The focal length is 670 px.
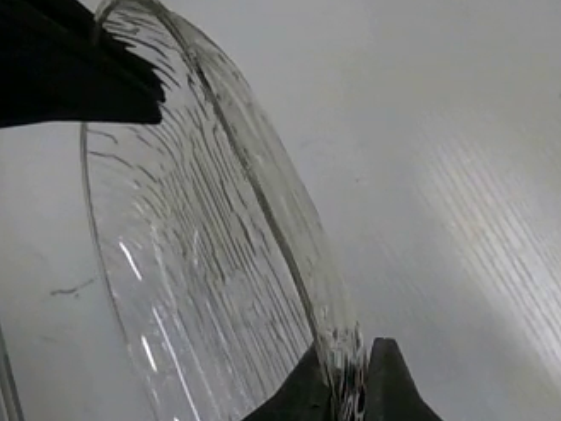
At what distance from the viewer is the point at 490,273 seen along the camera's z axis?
344 millimetres

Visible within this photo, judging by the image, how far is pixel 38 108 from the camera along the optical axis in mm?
200

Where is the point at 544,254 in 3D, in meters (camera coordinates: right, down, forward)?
(0.137, 0.023, 0.332)

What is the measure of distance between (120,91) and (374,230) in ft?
0.739

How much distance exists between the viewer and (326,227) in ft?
1.341

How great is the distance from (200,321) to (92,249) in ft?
1.011

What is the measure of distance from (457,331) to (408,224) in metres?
0.070

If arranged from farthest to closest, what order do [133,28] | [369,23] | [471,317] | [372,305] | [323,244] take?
[369,23] > [323,244] > [372,305] > [471,317] > [133,28]

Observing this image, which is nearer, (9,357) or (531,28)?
(531,28)

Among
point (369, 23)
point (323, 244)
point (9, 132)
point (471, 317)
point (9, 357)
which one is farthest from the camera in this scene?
point (9, 132)

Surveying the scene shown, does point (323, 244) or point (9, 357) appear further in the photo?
point (9, 357)

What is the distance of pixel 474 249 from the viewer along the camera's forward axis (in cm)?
35.3

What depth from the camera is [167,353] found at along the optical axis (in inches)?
9.12

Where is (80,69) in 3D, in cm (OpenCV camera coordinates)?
(-5.1, -3.6, 18.7)

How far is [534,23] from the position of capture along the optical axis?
38.0 centimetres

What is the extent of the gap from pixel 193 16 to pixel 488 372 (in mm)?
352

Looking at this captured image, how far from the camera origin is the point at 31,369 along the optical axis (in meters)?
0.498

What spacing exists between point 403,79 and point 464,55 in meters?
0.040

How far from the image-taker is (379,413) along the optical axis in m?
0.094

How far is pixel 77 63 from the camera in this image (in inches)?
7.31

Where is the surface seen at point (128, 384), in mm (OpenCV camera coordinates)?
(-98, 114, 448)

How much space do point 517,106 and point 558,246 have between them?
0.087 m

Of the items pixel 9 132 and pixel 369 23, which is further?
pixel 9 132
